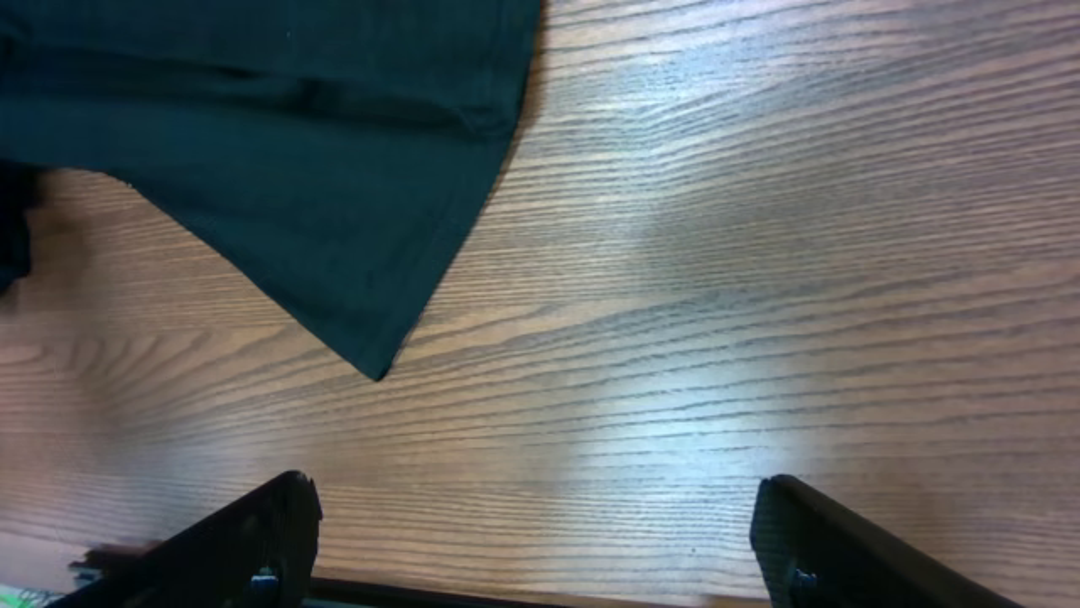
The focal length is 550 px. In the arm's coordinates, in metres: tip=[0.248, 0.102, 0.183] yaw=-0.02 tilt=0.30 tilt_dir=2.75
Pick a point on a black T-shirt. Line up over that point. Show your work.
Black T-shirt: pixel (306, 120)
Where the gripper would land: (647, 254)
Error right in the picture ≈ -0.194 m
Error up in the picture ≈ 0.062 m
Picture right, in the arm's axes = (cos(yaw), sin(yaw)) = (cos(-0.02), sin(-0.02)) = (1.000, -0.020)
Picture up, in the arm's axes = (-sin(yaw), cos(yaw)) = (0.020, 1.000)
Move = error right × picture right + error up × picture up = -0.194 × (1.000, -0.020) + 0.062 × (0.020, 1.000) = (-0.193, 0.066) m
Goal = tip + move = (0.248, 0.102) + (-0.193, 0.066) = (0.055, 0.168) m
Length of the move = √((-0.193)² + 0.066²) = 0.204 m
Lined up before the move (within 0.02 m)? 0.204 ≥ 0.02, so no
